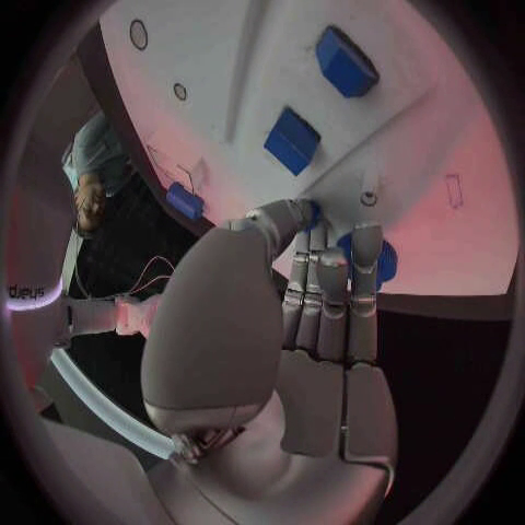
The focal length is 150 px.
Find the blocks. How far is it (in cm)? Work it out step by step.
Location: (293, 141)
Edges: (273, 124), (312, 159)
Size in the image = sqrt((312 - 273)^2 + (159 - 124)^2) = 52 px
Actual size: about 2.1 cm
Depth = focal length * actual size / size in the image = 150 * 2.1 / 52 = 6.1 cm
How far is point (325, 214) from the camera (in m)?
0.117
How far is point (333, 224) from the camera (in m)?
0.121
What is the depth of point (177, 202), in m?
0.214
